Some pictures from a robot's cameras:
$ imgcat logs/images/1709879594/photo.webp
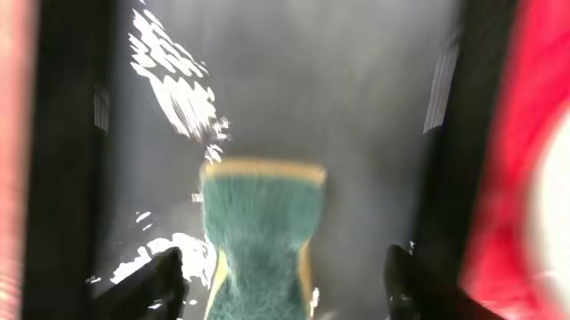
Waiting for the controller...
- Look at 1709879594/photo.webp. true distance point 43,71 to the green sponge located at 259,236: 5 inches
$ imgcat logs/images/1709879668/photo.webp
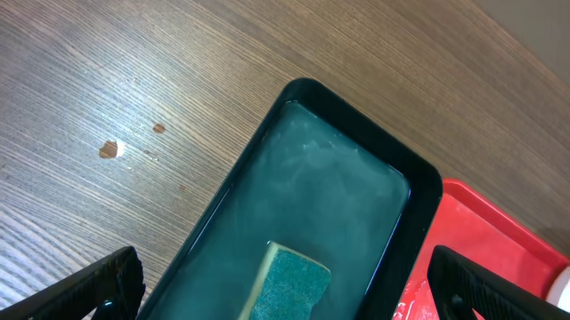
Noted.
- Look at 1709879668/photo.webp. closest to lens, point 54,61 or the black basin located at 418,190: point 54,61
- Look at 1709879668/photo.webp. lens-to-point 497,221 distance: 13 inches
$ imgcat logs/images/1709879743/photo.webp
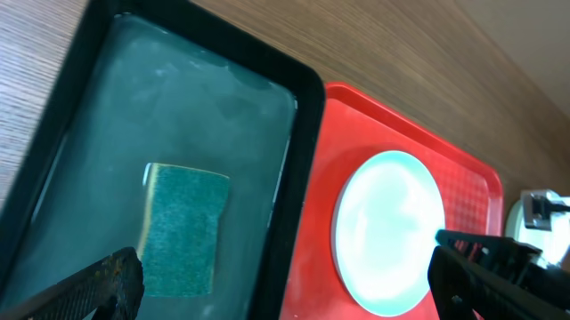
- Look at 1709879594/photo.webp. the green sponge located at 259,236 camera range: 5 inches
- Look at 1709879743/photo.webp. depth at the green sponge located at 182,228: 8 inches
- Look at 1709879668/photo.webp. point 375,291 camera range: 11 inches
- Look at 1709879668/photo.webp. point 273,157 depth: 11 inches
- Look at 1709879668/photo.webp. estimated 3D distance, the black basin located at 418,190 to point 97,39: 13 inches
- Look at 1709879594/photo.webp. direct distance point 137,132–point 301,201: 4 inches
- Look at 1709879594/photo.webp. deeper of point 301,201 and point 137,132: point 137,132
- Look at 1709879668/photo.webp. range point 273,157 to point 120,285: 8 inches
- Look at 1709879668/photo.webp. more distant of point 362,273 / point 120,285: point 362,273
